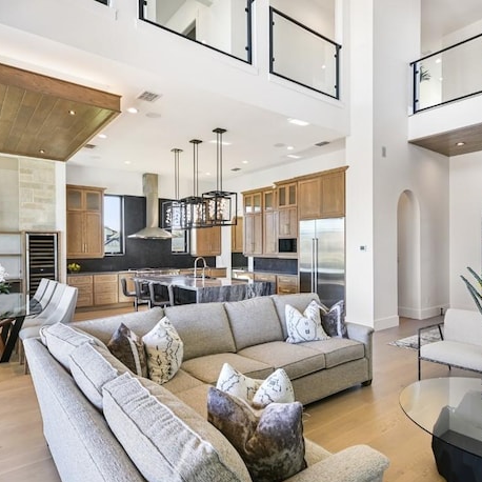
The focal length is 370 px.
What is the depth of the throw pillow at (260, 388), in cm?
169.3
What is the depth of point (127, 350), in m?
2.467
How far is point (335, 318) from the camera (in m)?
3.705
